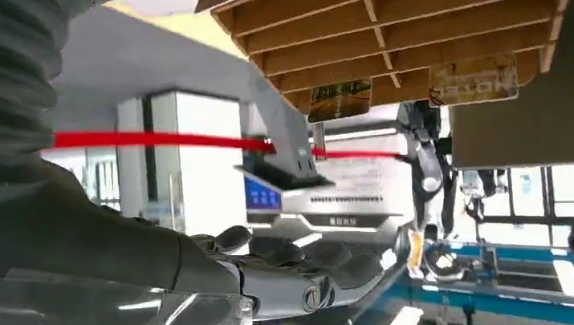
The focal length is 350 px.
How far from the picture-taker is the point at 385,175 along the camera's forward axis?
298.85 inches

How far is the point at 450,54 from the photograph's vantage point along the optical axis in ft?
0.819

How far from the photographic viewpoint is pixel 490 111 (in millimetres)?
336

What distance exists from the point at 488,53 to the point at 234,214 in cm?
394.2

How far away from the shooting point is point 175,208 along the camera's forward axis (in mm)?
3485

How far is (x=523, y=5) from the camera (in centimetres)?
21.3

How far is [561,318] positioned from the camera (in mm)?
3620

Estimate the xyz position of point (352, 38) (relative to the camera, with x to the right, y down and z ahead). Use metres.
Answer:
(0.048, -0.093, 0.258)

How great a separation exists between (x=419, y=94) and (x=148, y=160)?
3924 mm

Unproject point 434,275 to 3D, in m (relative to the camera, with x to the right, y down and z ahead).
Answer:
(0.943, 0.722, 2.198)

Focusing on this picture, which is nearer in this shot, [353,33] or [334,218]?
[353,33]

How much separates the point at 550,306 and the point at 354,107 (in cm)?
467.8

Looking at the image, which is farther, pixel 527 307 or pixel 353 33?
pixel 527 307

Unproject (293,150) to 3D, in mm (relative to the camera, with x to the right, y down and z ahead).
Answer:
(31, -56, 1616)

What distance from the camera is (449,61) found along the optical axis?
0.249 metres

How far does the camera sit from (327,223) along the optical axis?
332.47 inches

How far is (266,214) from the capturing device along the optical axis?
9414mm

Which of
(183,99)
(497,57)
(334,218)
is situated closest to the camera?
(497,57)

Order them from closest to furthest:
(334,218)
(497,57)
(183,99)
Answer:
1. (497,57)
2. (183,99)
3. (334,218)

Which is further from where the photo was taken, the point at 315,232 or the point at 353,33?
the point at 315,232

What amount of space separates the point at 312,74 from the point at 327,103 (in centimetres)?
3.1

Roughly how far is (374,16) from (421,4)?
3.0 centimetres

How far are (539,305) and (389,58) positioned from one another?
4.684 m
